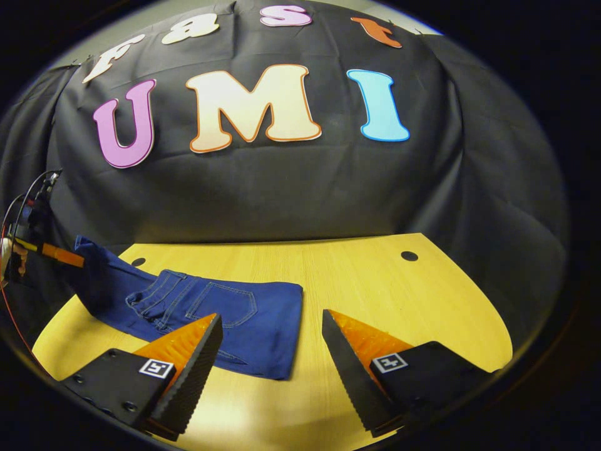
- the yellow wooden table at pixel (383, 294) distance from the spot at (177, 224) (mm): 651
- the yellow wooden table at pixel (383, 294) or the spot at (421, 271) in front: yellow wooden table at pixel (383, 294)
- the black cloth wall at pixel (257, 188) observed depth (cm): 55
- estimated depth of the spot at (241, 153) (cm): 50
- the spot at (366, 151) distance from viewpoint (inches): 21
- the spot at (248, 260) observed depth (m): 0.54
